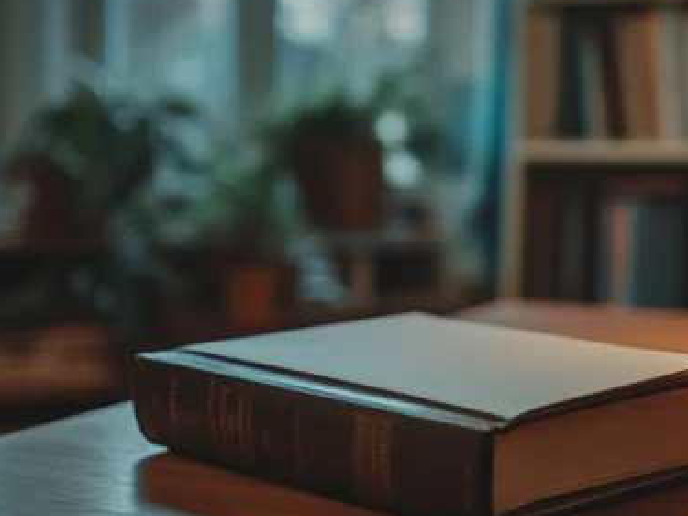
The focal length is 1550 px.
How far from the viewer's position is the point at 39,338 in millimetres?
2552

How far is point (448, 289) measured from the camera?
2.98 meters

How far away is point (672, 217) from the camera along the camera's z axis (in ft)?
8.55

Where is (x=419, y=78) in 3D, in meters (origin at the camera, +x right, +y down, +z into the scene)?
(0.14, -0.34, 2.91)

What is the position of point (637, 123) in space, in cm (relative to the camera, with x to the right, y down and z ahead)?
(50, -23, 265)

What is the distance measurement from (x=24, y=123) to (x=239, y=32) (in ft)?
1.49

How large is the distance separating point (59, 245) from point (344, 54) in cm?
76

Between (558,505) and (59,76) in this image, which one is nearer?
(558,505)

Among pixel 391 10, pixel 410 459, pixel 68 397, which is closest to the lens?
pixel 410 459

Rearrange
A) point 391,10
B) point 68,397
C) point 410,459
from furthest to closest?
point 391,10 > point 68,397 > point 410,459

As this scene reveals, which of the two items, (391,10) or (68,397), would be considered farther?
(391,10)

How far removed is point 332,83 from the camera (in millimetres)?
2852

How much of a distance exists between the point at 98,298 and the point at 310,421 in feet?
6.15

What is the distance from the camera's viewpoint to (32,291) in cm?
258

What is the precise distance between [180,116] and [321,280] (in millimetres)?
470

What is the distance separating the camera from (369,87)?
2.92m

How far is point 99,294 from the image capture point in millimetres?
2612

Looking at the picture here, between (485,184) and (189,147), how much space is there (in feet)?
1.82

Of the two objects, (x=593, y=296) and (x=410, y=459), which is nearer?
(x=410, y=459)

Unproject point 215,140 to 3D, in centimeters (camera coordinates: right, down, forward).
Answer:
(-24, -22, 289)

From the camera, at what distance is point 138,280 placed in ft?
8.43

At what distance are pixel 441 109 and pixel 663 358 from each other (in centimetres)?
218

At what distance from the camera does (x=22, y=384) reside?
8.35ft
